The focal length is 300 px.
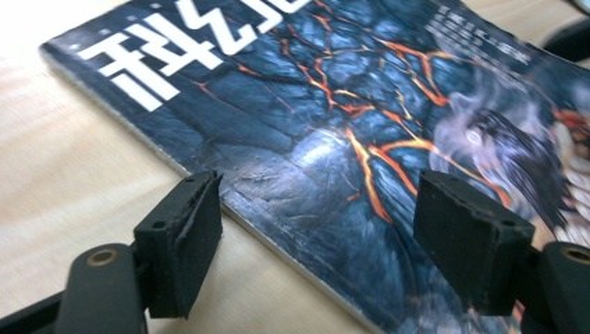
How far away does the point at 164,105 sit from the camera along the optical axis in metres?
0.123

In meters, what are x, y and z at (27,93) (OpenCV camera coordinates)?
(-0.104, -0.028, 0.116)

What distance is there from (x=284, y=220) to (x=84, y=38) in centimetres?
12.0

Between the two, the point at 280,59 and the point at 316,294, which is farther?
the point at 280,59

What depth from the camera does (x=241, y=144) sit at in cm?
12.1

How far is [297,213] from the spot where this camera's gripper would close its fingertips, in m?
0.013

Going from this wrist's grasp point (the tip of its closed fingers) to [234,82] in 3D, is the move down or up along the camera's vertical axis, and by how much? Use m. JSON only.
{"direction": "up", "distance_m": 0.045}

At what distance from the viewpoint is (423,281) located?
105 mm

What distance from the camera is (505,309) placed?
0.217ft

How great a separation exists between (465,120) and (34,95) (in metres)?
0.186

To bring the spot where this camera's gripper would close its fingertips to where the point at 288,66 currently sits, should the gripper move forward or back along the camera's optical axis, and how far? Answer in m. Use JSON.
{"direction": "forward", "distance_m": 0.031}

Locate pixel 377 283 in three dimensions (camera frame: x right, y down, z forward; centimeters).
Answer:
(2.9, 4.0, 10.4)

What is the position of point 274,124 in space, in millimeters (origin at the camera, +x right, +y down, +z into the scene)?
(-9, -18, 128)

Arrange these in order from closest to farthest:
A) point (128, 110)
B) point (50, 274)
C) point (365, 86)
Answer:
1. point (50, 274)
2. point (128, 110)
3. point (365, 86)

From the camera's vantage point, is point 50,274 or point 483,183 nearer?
point 50,274

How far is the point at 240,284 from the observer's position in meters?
0.100

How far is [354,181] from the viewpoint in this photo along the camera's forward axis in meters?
0.121

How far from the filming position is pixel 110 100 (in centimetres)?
12.1

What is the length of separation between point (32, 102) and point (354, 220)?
0.131 metres

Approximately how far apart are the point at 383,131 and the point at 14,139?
142 mm

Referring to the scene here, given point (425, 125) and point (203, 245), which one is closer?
point (203, 245)

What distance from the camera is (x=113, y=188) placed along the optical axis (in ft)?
0.350

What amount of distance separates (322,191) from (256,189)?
25 mm

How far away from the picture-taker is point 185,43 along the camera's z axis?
0.141m

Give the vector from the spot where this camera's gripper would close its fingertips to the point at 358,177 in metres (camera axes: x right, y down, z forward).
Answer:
(0.016, -0.003, 0.008)

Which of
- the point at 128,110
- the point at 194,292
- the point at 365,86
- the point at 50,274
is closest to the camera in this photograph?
the point at 194,292

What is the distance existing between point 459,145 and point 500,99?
45 mm
